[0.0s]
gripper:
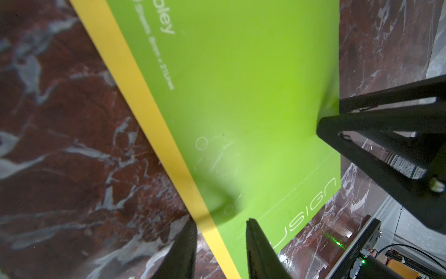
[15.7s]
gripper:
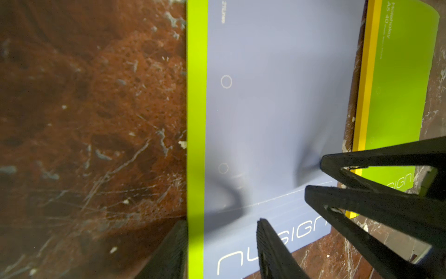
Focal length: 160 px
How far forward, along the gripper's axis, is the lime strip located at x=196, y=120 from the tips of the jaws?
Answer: 20 mm
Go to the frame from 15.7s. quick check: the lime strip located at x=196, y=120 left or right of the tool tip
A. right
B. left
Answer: B.
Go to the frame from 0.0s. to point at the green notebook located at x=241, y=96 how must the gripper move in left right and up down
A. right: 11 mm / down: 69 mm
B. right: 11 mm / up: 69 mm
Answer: B.
